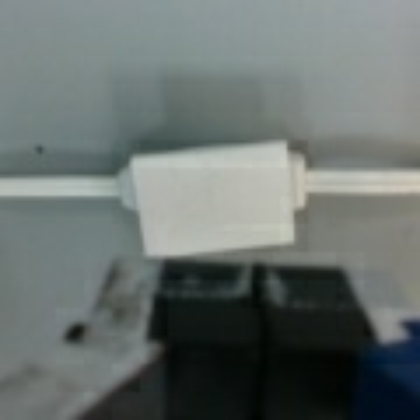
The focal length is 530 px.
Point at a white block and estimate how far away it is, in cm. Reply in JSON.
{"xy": [229, 197], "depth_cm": 14.9}
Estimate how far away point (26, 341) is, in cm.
20.8
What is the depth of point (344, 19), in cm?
15.3
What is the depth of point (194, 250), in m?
0.155
